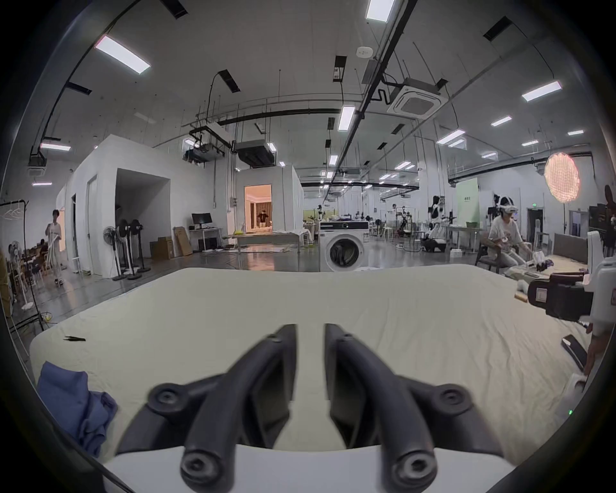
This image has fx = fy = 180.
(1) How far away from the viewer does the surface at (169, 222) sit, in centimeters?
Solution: about 425.9 centimeters
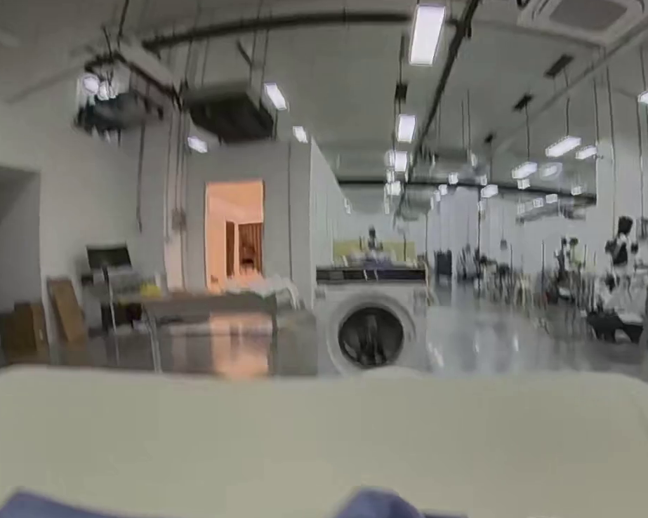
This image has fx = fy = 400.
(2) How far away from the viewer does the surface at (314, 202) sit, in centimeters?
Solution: about 738.8 centimeters
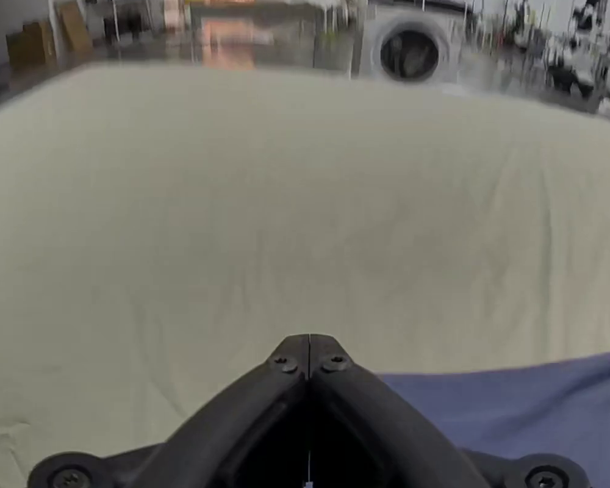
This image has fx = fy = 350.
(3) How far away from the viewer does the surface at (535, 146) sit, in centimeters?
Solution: about 55.0 centimeters
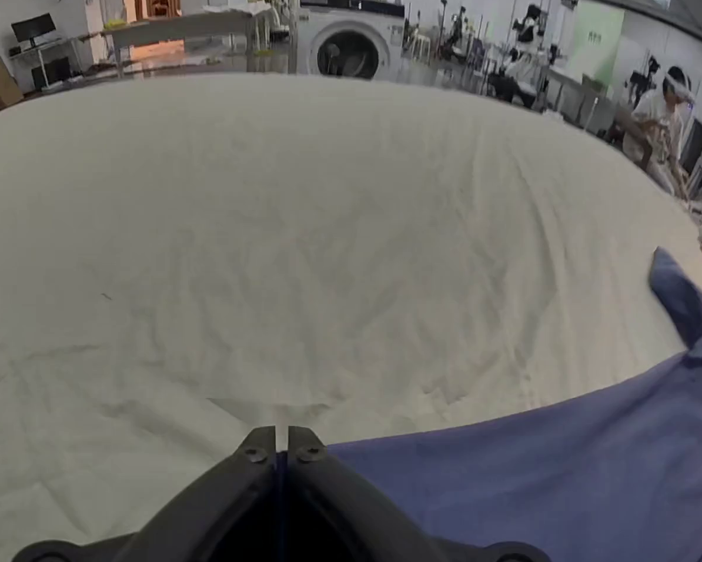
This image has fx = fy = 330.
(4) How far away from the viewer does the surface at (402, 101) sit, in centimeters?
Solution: about 61.0 centimeters
